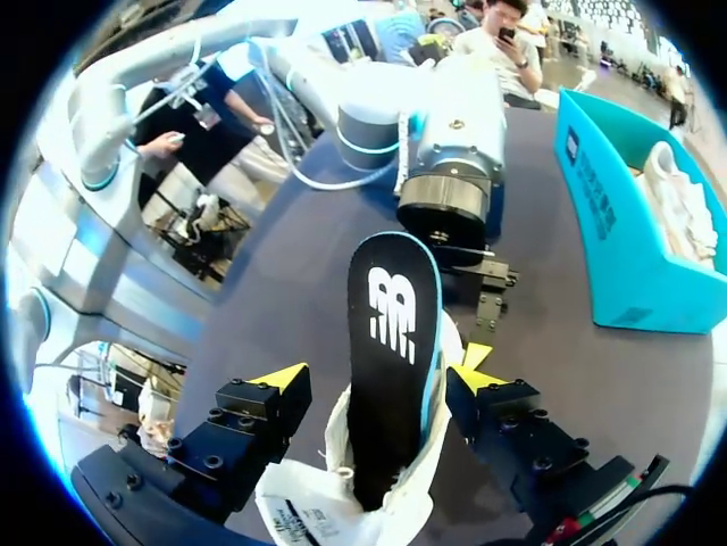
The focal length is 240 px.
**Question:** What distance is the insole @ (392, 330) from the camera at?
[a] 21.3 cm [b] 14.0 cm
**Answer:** b

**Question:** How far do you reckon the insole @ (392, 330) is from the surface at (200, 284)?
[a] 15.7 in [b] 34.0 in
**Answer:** b

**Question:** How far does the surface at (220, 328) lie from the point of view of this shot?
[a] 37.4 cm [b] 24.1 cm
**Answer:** a

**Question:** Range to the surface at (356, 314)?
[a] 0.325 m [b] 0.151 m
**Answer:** b

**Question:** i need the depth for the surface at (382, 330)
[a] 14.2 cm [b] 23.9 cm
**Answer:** a

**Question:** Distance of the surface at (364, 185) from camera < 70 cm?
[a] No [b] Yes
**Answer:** b

